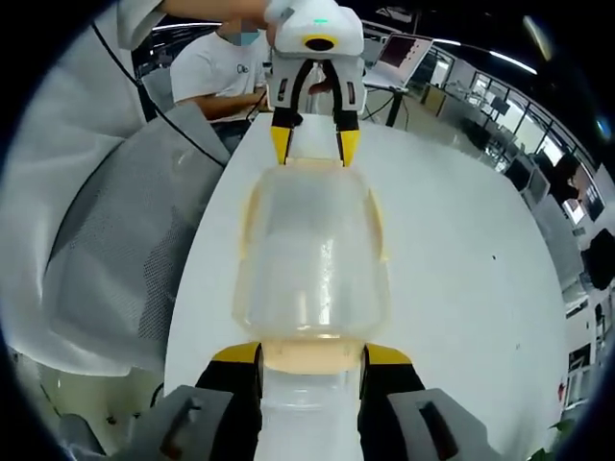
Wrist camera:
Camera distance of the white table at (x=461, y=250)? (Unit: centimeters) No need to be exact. About 31 centimeters from the camera.
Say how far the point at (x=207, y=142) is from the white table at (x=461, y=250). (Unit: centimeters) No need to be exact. 55 centimeters or so.
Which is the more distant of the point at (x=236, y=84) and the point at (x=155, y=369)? The point at (x=236, y=84) sits farther back.
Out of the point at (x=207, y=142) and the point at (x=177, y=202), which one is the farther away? The point at (x=207, y=142), by depth.
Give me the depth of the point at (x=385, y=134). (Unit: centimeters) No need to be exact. Its depth is about 52 centimeters.
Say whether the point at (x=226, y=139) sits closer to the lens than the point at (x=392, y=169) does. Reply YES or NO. NO
